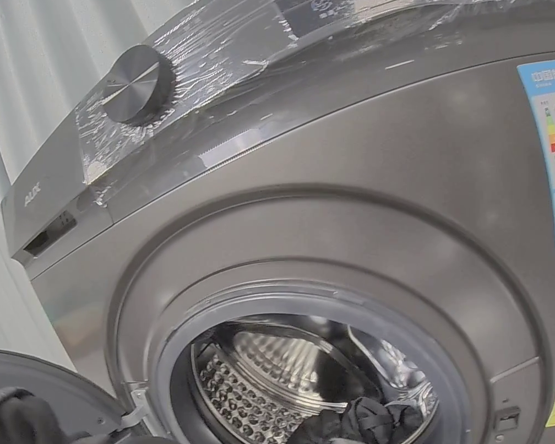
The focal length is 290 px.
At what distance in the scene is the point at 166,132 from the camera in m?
0.19

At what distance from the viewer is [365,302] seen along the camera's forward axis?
0.19 meters

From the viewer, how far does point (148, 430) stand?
0.894ft

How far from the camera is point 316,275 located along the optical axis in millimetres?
203

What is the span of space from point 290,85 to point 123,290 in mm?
224

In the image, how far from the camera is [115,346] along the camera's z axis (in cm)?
26.6

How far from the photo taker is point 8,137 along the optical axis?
0.79 metres

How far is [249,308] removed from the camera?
0.693ft

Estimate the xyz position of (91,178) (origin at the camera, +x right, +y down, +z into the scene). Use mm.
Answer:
(-152, -44, 212)

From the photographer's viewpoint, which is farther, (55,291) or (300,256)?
(55,291)

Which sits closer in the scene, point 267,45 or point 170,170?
point 267,45

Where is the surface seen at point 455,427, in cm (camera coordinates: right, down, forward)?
(15.5, 15.2, 18.1)

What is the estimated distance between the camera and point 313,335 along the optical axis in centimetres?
52.1

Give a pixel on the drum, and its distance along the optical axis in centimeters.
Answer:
(303, 393), 55.7 centimeters

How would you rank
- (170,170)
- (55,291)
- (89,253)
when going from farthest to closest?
1. (55,291)
2. (89,253)
3. (170,170)

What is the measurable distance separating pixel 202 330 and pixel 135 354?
0.11 m

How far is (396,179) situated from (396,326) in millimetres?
96

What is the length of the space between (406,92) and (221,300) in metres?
0.19
